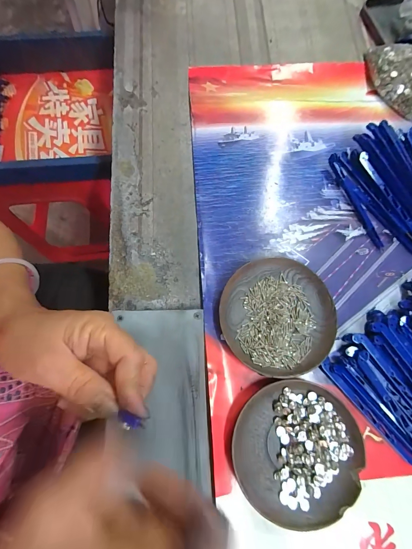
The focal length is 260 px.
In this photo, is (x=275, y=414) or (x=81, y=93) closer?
(x=275, y=414)

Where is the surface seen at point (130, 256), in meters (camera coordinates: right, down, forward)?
(-0.084, -0.021, 0.288)

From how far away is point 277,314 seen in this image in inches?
10.61

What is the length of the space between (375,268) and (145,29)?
45.7 cm

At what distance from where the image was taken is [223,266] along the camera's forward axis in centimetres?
28.6

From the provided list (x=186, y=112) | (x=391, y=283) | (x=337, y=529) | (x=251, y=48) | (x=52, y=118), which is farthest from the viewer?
(x=52, y=118)

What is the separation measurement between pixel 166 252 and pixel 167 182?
90 millimetres

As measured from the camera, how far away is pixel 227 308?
0.883 feet

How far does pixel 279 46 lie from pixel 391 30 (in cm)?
16.8

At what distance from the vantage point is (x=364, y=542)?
226 mm

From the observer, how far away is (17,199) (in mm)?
552

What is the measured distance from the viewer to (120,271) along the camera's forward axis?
0.284 m

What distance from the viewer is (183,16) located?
385 millimetres

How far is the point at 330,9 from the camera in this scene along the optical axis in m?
0.393

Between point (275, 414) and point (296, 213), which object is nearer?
point (275, 414)

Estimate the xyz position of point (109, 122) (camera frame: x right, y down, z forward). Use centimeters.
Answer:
(-19.7, -31.0, 52.7)

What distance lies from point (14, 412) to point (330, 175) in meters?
0.422

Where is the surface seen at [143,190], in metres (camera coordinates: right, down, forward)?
(-0.075, -0.100, 0.309)

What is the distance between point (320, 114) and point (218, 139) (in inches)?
5.60

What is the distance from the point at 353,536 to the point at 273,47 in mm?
583

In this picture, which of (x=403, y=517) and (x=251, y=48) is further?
(x=251, y=48)

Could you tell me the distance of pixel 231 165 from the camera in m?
0.320

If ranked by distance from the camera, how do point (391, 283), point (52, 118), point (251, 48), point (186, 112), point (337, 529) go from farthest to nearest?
1. point (52, 118)
2. point (251, 48)
3. point (186, 112)
4. point (391, 283)
5. point (337, 529)
